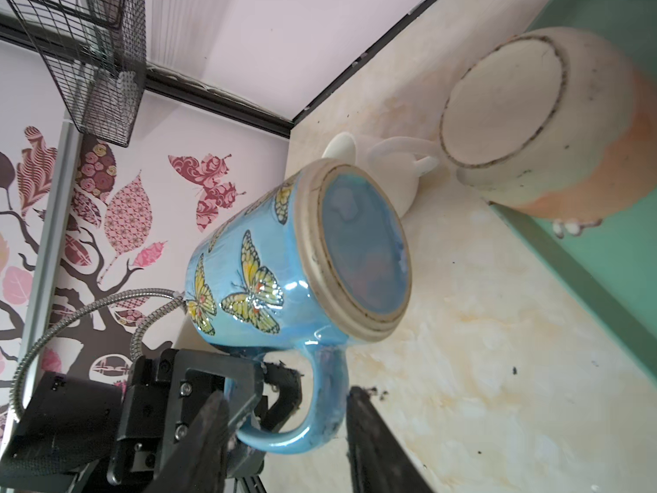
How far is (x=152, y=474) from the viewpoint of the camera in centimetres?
16.6

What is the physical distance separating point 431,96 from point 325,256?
1.030 feet

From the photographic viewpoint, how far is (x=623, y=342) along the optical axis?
18.8 cm

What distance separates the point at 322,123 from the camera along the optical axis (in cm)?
56.6

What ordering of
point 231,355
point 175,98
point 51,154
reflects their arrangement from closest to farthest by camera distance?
point 231,355, point 51,154, point 175,98

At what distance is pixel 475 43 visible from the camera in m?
0.312

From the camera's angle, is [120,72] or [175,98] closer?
[120,72]

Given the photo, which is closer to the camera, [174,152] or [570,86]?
[570,86]

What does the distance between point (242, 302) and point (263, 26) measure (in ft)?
1.678

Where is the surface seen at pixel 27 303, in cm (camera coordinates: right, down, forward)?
(-56.3, 10.2, 47.5)

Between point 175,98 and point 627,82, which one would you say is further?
point 175,98

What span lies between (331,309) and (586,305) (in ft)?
0.586

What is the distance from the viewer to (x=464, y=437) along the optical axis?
271 millimetres

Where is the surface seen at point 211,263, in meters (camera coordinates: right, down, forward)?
(-0.061, 0.008, 0.146)

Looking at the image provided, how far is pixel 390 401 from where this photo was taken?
339 millimetres

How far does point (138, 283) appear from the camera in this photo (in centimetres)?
57.7

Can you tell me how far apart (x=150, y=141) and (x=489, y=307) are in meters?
0.667

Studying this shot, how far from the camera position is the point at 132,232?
57.1cm

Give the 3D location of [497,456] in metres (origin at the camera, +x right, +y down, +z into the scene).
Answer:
(0.124, 0.147, 0.249)

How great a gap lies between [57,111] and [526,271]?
0.770 m

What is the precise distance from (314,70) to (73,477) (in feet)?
2.046

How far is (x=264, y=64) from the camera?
1.829 ft

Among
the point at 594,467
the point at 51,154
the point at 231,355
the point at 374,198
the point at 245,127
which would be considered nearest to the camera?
the point at 374,198
